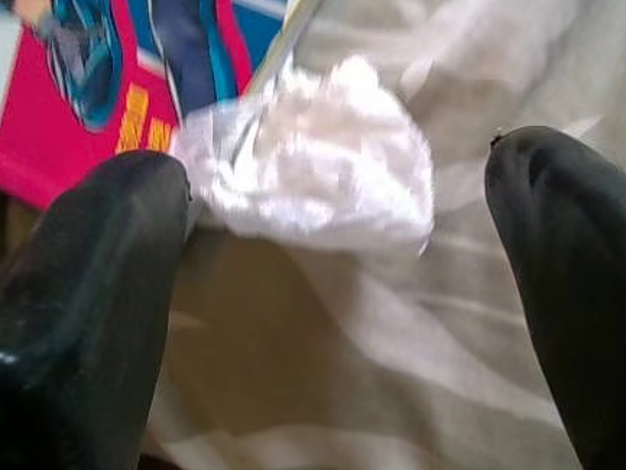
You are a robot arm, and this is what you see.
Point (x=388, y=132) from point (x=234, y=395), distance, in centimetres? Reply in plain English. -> Roughly 8.1 centimetres.
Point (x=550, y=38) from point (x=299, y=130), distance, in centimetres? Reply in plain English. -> Roughly 7.6 centimetres.
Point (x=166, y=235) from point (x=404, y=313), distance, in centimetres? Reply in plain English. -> Roughly 7.6 centimetres.
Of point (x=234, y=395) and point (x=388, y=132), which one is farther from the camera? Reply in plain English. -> Point (x=234, y=395) sits farther back.
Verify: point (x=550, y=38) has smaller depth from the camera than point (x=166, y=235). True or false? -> false
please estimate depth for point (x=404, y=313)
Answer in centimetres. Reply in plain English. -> I'd estimate 14.4 centimetres.
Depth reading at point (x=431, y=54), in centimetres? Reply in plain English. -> It's 14.9 centimetres away.
